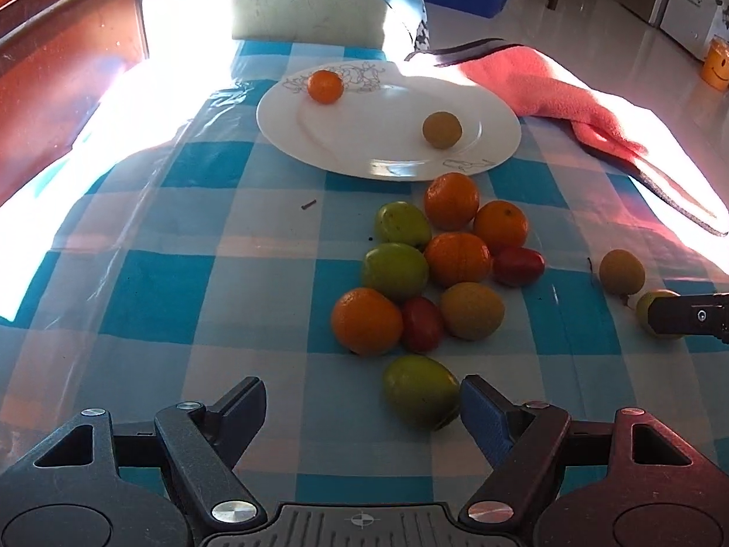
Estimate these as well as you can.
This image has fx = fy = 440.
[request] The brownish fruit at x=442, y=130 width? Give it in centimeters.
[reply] Approx. 2.7 cm
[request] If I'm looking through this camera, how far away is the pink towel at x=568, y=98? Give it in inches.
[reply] Approx. 12.9 in
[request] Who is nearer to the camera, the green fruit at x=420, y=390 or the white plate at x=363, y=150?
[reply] The green fruit
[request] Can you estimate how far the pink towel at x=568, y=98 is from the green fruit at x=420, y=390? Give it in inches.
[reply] Approx. 11.9 in
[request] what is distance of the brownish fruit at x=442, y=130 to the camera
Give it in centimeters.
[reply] Approx. 28.8 cm
